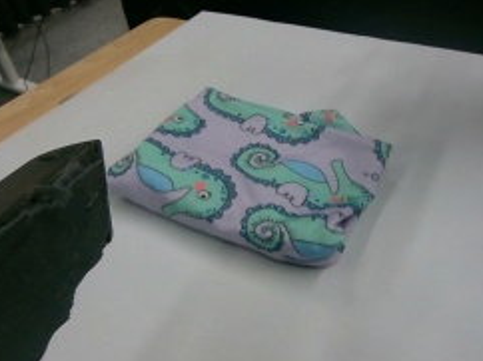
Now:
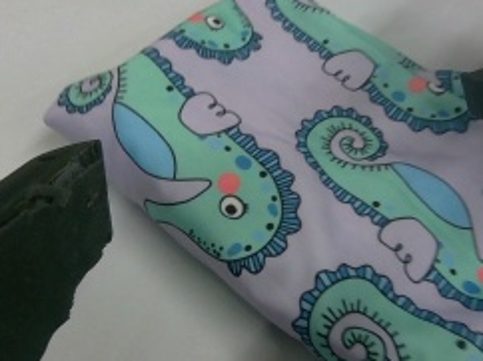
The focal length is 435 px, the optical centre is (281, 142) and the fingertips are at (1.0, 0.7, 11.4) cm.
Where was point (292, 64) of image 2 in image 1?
[223, 129]
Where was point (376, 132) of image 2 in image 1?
[272, 150]
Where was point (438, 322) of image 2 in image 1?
[305, 216]
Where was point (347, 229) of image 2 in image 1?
[260, 192]
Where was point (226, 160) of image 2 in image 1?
[197, 177]
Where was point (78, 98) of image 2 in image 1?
[117, 169]
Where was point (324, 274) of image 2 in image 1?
[250, 209]
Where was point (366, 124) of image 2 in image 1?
[267, 148]
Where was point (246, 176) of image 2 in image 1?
[208, 181]
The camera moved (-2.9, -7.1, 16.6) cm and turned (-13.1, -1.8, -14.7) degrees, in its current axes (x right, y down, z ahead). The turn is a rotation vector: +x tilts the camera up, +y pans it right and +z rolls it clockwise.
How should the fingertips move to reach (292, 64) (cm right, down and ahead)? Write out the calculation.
In image 1: (223, 129)
Lens distortion: small
With the camera's turn undone = (223, 129) rotated by (13.1, 1.8, 14.7) degrees = (253, 15)
Disparity in y = 15 - 64 = -49 px
Pixels from centre = 15 - 142 = -127 px
Depth = (focal length × move down - pixels from centre × move ahead) / disparity = (435 × (-7.1) - (-127) × 16.6) / (-49) = (-3088.5 - (-2108.2)) / (-49) = -980.3 / (-49) = 20.0 cm
Right of the camera = (x - centre x) × depth / focal length = (292 - 281) × 20.0 / 435 = 0.5 cm
Down from the camera = (y - centre y) × depth / focal length = (64 - 142) × 20.0 / 435 = -3.6 cm
From the fingertips = (right, down, depth) - fingertips = (0.5, -3.6, 20.0) - (1.0, 0.7, 11.4) = (-0.5, -4.3, 8.6) cm
Between the fingers? no
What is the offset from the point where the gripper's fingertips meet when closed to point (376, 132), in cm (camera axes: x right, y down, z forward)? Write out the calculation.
In image 1: (272, 150)
Lens distortion: small
With the camera's turn undone = (272, 150) rotated by (13.1, 1.8, 14.7) degrees = (297, 49)
Disparity in y = 49 - 132 = -83 px
Pixels from centre = 49 - 142 = -93 px
Depth = (focal length × move down - pixels from centre × move ahead) / disparity = (435 × (-7.1) - (-93) × 16.6) / (-83) = (-3088.5 - (-1543.8)) / (-83) = -1544.7 / (-83) = 18.6 cm
Right of the camera = (x - centre x) × depth / focal length = (376 - 281) × 18.6 / 435 = 4.1 cm
Down from the camera = (y - centre y) × depth / focal length = (132 - 142) × 18.6 / 435 = -0.4 cm
From the fingertips = (right, down, depth) - fingertips = (4.1, -0.4, 18.6) - (1.0, 0.7, 11.4) = (3.1, -1.1, 7.2) cm
Between the fingers? no
